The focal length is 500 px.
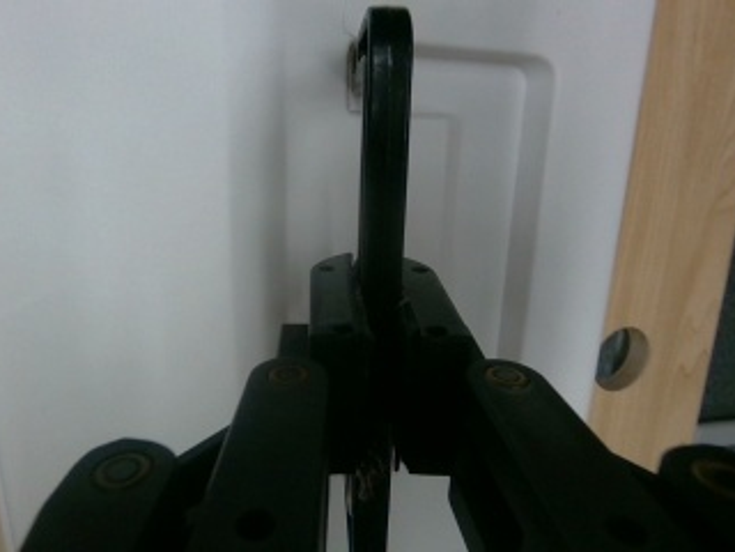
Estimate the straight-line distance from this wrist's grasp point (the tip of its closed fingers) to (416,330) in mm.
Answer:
32

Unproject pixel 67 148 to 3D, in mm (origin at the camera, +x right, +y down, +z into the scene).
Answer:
(-113, -48, 177)

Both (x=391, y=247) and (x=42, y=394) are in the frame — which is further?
(x=42, y=394)

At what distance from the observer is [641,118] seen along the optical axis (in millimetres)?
331

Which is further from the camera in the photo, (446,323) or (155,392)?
(155,392)

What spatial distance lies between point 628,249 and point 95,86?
335 millimetres

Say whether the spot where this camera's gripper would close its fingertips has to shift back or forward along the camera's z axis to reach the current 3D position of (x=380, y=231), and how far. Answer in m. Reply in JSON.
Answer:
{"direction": "back", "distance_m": 0.024}

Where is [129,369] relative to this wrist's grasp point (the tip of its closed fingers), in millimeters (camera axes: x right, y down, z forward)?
(-97, 31, 87)

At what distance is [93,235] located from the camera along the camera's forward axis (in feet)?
0.609

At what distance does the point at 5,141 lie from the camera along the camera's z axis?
0.564 feet

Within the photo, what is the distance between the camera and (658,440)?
0.418 m

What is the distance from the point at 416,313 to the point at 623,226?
0.311 m

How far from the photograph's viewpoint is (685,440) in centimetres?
42.8

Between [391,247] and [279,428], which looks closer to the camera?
[279,428]

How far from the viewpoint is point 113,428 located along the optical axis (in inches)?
8.05

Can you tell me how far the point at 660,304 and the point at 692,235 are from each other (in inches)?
2.06

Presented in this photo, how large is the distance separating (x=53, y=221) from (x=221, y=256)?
0.216 ft

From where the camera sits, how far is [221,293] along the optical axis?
0.655ft

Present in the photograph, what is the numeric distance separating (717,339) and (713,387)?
0.131 metres

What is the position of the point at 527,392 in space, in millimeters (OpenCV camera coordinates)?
(23, 17, 74)

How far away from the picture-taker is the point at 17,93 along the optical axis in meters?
0.169

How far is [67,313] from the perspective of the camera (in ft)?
0.626

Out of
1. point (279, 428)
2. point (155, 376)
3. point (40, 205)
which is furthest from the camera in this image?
point (155, 376)

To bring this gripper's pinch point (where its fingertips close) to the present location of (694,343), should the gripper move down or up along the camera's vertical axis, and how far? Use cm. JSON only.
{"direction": "down", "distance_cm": 4.3}

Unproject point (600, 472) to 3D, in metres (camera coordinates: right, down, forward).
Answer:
(0.026, 0.022, 0.058)

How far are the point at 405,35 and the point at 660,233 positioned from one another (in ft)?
1.119

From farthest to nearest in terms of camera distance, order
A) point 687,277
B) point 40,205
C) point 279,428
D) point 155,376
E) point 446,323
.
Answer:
point 687,277
point 155,376
point 40,205
point 446,323
point 279,428
